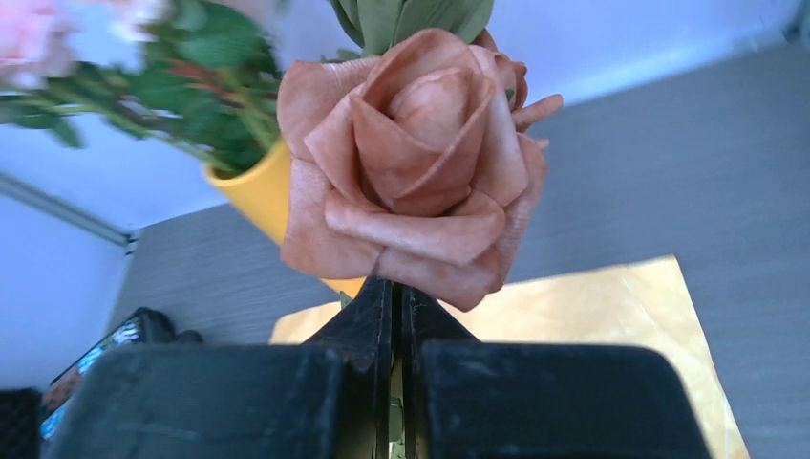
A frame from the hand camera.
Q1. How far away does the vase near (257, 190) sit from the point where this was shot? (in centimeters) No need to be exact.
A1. 34 centimeters.

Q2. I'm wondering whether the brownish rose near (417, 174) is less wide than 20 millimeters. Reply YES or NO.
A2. NO.

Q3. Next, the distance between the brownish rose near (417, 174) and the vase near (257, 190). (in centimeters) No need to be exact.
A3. 29 centimeters.

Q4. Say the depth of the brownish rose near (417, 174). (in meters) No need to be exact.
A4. 0.08 meters.

